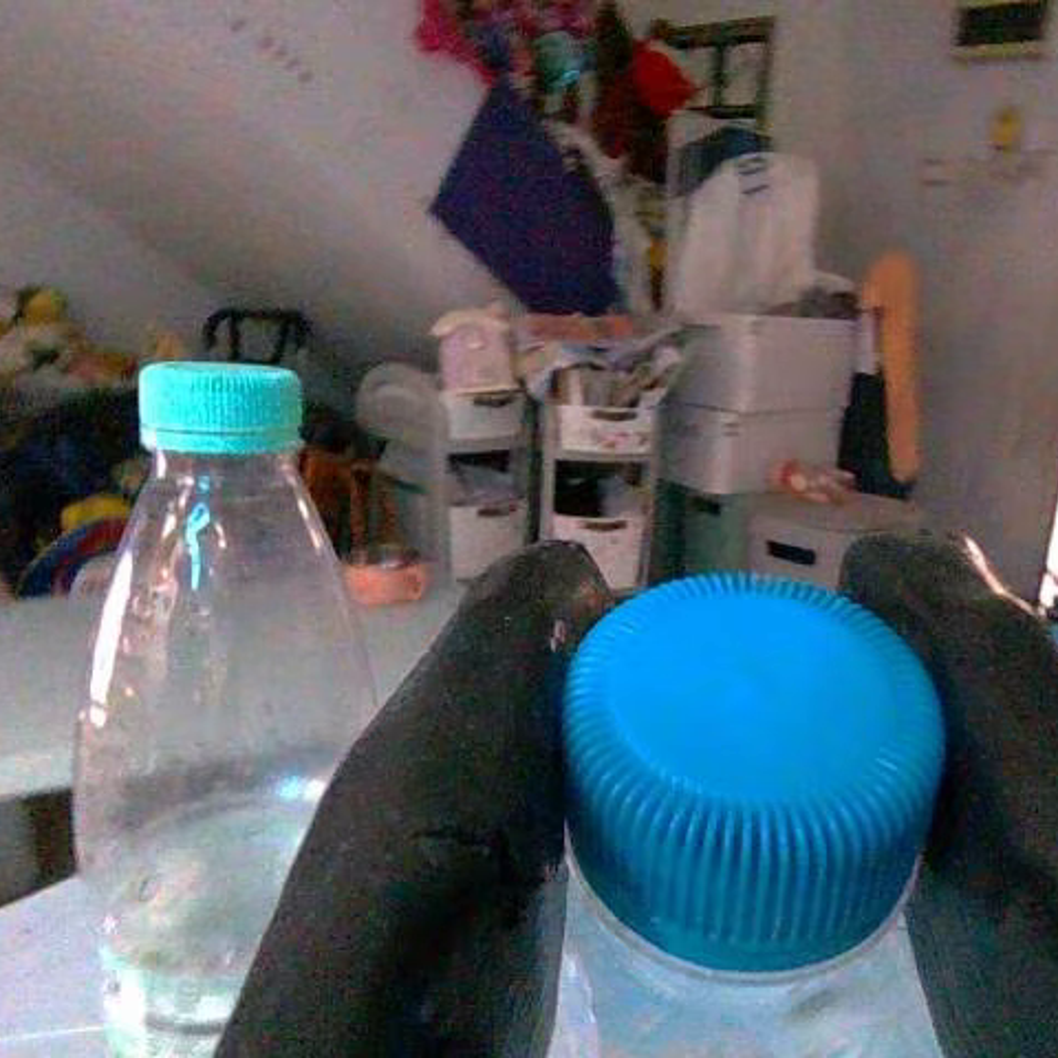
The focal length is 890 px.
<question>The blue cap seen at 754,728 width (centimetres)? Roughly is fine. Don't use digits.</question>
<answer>three centimetres</answer>
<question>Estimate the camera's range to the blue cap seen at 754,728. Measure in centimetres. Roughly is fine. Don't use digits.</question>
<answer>seven centimetres</answer>
